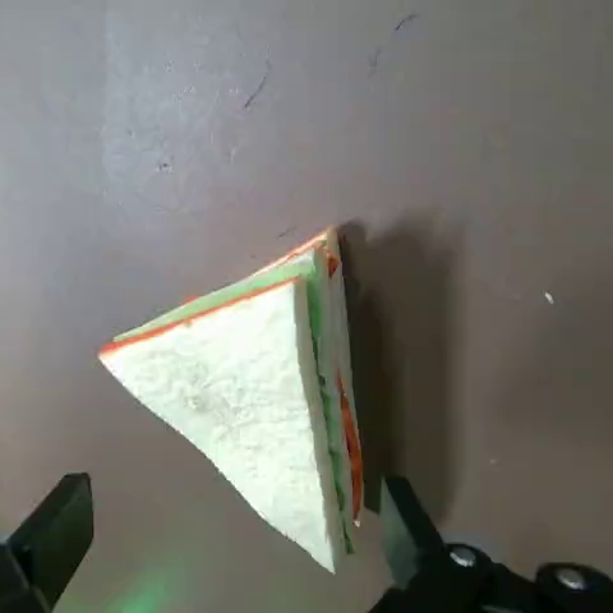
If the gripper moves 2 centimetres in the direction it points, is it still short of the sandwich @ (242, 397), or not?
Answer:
Yes
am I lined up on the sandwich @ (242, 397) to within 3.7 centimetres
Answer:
Yes
